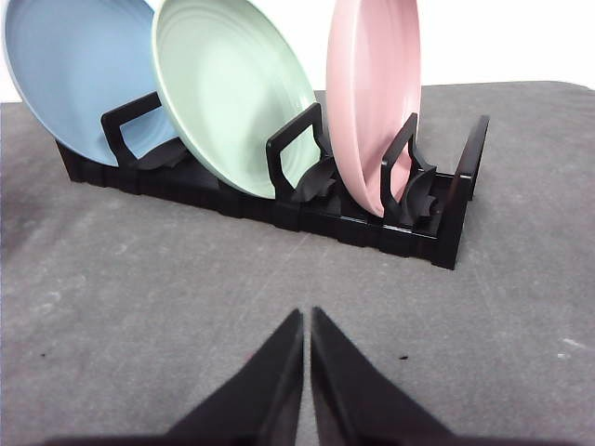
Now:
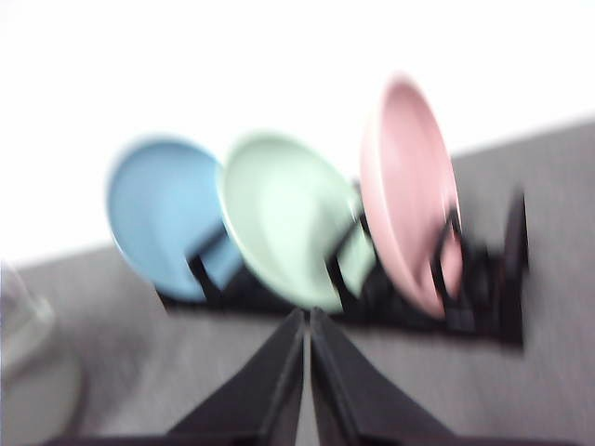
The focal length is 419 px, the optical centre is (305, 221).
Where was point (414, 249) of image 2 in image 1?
[366, 151]
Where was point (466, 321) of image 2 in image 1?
[403, 228]
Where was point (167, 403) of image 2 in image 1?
[52, 268]
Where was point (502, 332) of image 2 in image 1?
[437, 244]
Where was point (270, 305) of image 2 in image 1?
[193, 186]
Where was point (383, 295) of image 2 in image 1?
[321, 193]
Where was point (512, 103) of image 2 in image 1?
[486, 43]
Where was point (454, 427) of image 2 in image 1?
[371, 327]
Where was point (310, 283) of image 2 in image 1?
[245, 170]
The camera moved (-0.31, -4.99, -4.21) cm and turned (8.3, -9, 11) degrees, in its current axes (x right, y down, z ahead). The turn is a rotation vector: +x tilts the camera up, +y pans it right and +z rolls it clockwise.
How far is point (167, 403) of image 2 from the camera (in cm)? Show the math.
Same point in image 1: (52, 268)
Lens distortion: small
With the camera's turn undone = (52, 268) rotated by (-8.3, 9, -11) degrees = (146, 365)
Shift in y = 365 - 403 = -38 px
Pixels from centre = 365 - 221 = 144 px
Depth = (focal length * move down - pixels from centre * move ahead) / shift = (419 * (-4.99) - 144 * (-4.21)) / (-38) = (-2090.81 - (-606.24)) / (-38) = -1484.57 / (-38) = 39.1 cm
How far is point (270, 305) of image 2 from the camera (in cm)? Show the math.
Same point in image 1: (193, 186)
Lens distortion: small
With the camera's turn undone = (193, 186) rotated by (-8.3, 9, -11) degrees = (262, 262)
Shift in y = 262 - 305 = -43 px
Pixels from centre = 262 - 221 = 41 px
Depth = (focal length * move down - pixels from centre * move ahead) / shift = (419 * (-4.99) - 41 * (-4.21)) / (-43) = (-2090.81 - (-172.61)) / (-43) = -1918.2 / (-43) = 44.6 cm
